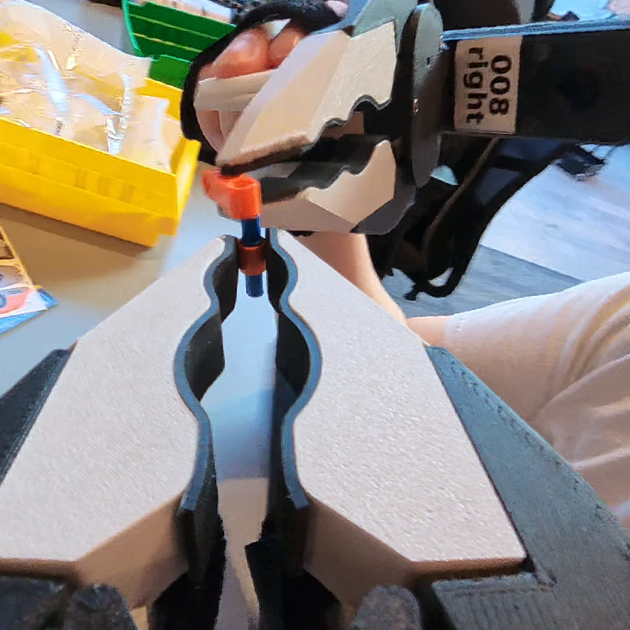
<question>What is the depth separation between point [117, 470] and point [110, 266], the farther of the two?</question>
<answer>roughly 0.492m</answer>
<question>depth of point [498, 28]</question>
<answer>roughly 0.244m</answer>
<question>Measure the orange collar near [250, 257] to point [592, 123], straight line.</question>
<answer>roughly 0.164m</answer>
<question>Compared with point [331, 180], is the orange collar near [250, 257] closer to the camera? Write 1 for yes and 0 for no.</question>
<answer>1</answer>
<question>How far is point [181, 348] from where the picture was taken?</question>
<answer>roughly 0.094m</answer>
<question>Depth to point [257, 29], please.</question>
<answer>roughly 0.188m</answer>
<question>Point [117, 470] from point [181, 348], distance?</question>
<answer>roughly 0.026m</answer>
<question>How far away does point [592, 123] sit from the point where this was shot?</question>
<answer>roughly 0.228m</answer>
